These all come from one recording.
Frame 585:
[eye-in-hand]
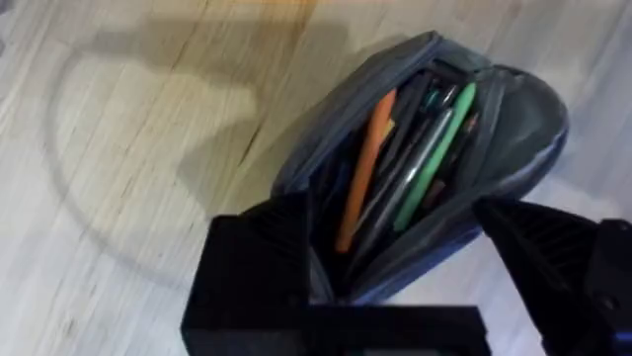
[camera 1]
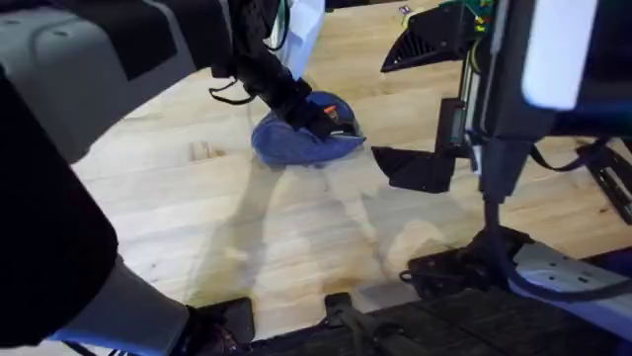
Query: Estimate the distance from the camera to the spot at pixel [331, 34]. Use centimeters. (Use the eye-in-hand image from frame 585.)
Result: 25
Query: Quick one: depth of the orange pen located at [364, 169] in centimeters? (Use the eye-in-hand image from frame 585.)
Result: 24
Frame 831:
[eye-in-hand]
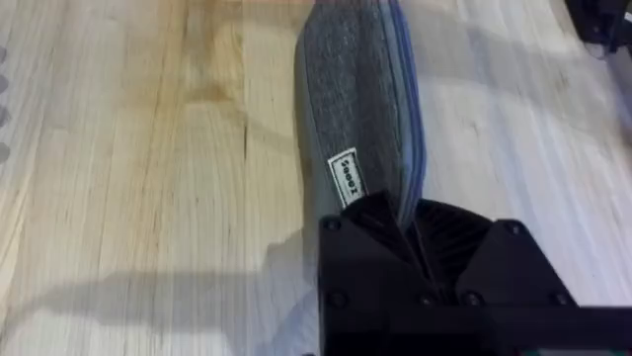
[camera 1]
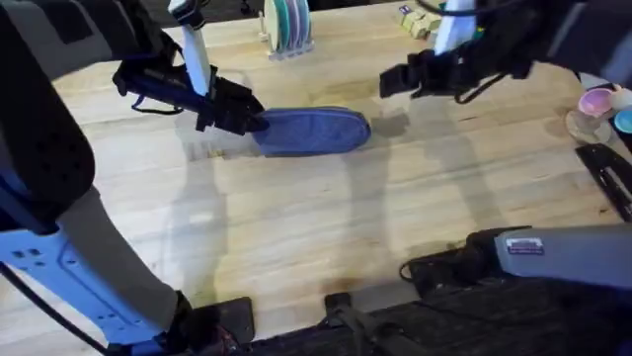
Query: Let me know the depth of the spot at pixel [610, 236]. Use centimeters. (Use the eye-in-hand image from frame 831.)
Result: 33
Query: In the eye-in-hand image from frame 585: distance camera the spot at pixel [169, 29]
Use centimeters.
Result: 23
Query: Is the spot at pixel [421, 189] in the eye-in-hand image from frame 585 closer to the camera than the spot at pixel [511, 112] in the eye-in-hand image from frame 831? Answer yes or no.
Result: yes
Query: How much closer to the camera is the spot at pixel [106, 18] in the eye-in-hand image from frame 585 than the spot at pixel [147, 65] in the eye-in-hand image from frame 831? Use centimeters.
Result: 6
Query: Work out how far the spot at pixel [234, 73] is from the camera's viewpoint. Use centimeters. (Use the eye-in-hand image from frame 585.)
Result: 24
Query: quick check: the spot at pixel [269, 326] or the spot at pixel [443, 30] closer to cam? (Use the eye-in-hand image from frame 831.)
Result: spot at pixel [269, 326]
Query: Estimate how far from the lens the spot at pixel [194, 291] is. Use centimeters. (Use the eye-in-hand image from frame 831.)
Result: 24
